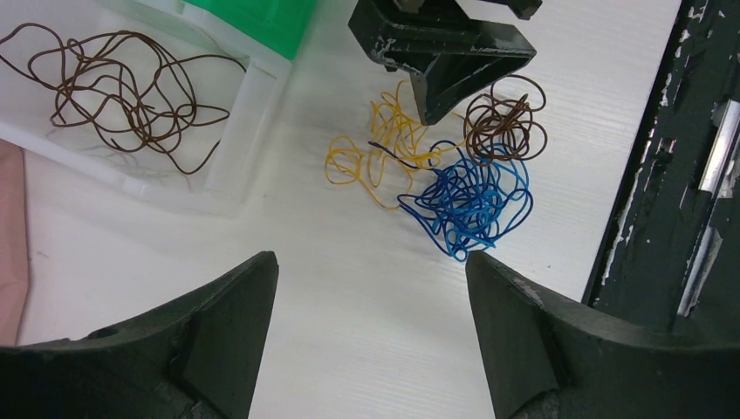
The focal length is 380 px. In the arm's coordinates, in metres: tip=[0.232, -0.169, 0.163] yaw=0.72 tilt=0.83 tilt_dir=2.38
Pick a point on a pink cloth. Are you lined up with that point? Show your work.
Pink cloth: pixel (14, 250)
Spot straight below the gripper: (391, 222)
Error right in the image ≈ -0.310 m
Error up in the image ≈ -0.022 m
Image right, in the arm's axes = (cos(yaw), sin(yaw)) = (cos(0.72), sin(0.72)) = (0.752, 0.659)
Image up, in the arm's axes = (-sin(yaw), cos(yaw)) = (-0.659, 0.752)
Move = error right × image right + error up × image up = -0.310 × (0.752, 0.659) + (-0.022) × (-0.659, 0.752) = (-0.219, -0.221) m
New position = tip + move = (0.232, -0.169) + (-0.219, -0.221) = (0.013, -0.390) m
Length of the move = √((-0.219)² + (-0.221)²) = 0.311 m
Lined up (within 0.02 m)? 0.311 ≥ 0.02, so no
